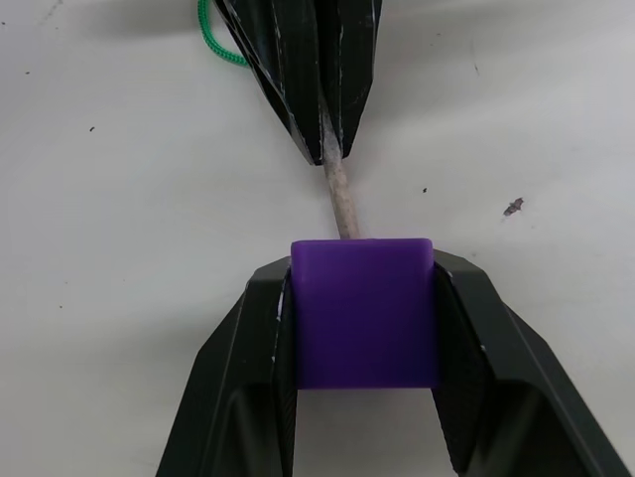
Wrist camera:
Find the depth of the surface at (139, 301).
Depth: 0.099 m.
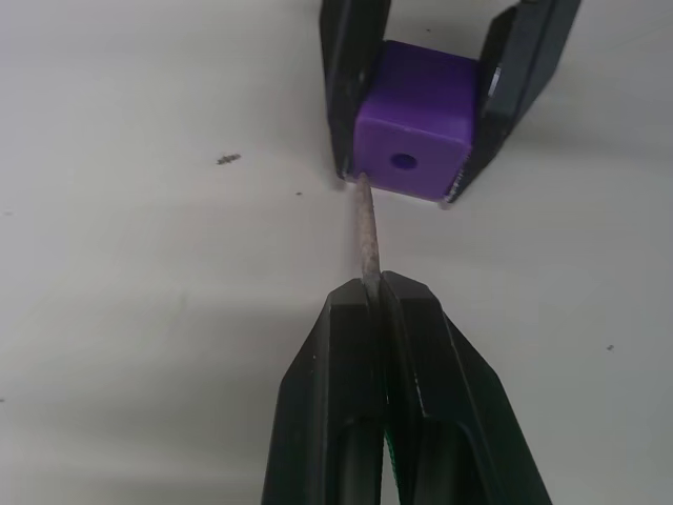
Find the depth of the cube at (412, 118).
Depth: 0.099 m.
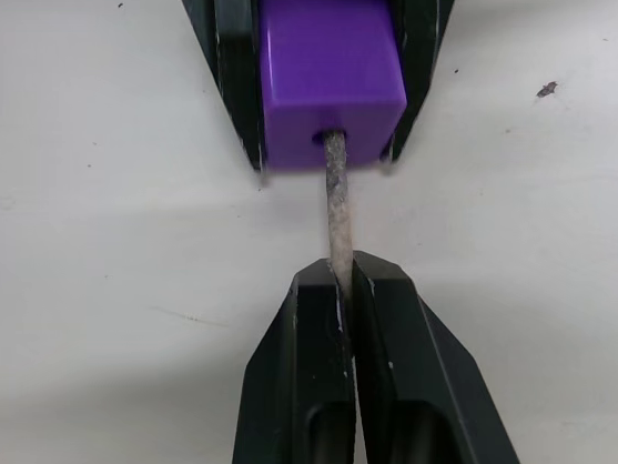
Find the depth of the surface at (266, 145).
Depth: 0.101 m.
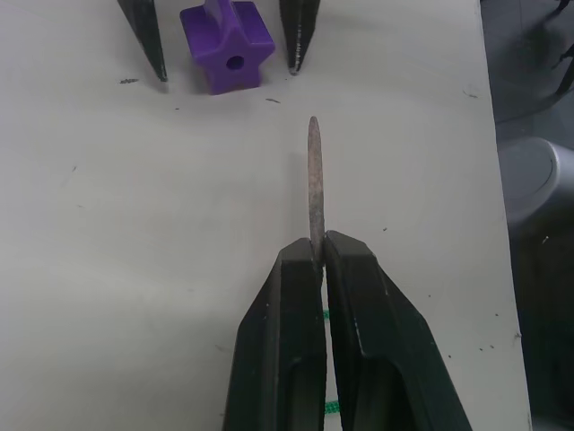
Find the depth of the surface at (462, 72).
Depth: 0.177 m.
